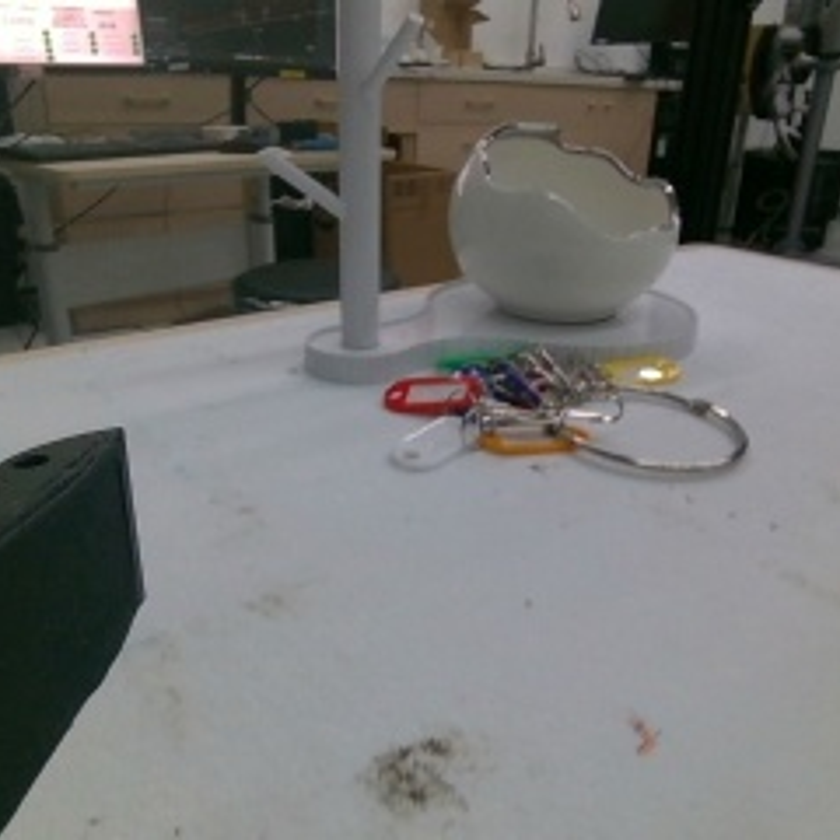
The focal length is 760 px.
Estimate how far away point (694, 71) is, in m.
2.61
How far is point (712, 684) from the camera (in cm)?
19.6
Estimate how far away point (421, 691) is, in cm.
19.1
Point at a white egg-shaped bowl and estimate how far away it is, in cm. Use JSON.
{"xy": [565, 225], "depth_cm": 39.9}
